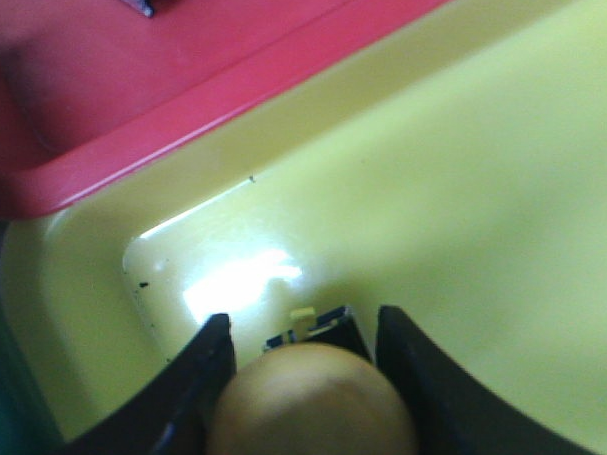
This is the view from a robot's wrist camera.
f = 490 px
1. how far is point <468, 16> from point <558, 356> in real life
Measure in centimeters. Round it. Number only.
11
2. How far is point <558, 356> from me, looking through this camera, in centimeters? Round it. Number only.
16
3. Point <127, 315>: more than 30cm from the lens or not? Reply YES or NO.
NO
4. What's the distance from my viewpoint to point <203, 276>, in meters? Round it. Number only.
0.17
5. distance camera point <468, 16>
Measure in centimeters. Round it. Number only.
15
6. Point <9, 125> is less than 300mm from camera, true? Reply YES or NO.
YES
